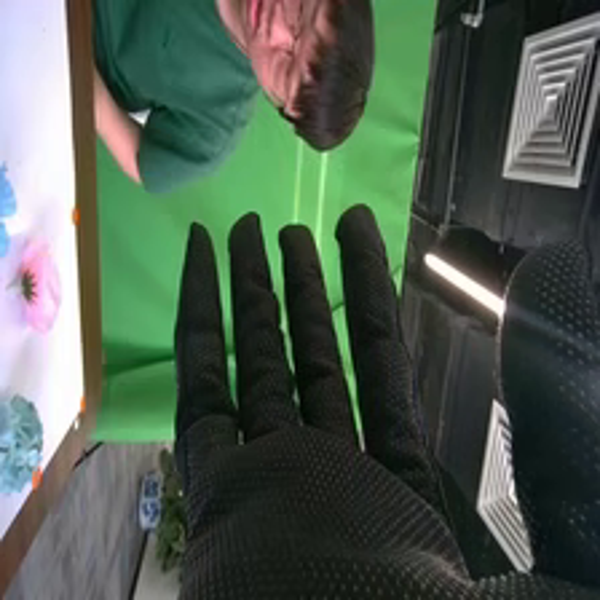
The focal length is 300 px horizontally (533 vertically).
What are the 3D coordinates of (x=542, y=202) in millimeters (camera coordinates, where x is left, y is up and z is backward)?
(-1450, 327, -1815)

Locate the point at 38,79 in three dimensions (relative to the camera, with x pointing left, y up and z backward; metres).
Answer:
(0.247, 0.115, -0.281)

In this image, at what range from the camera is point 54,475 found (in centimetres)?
33.2

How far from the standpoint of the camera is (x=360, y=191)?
1417 mm

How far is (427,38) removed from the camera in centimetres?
141.3

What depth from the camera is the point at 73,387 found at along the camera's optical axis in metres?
0.36

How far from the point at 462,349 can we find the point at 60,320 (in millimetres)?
2608

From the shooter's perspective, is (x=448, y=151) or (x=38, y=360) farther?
(x=448, y=151)

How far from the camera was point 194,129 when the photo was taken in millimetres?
785

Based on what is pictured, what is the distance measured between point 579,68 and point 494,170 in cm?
62.1

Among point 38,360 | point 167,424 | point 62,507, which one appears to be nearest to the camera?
point 38,360

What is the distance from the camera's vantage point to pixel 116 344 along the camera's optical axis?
51.37 inches

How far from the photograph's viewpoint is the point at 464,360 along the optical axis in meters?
2.40

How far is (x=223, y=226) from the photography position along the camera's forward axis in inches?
52.21

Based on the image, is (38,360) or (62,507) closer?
(38,360)

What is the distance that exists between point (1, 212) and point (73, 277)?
0.14 m

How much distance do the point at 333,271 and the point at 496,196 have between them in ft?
4.68

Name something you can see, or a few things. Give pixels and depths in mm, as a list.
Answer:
- pink flower (38, 285): 274 mm
- blue flower (20, 443): 243 mm
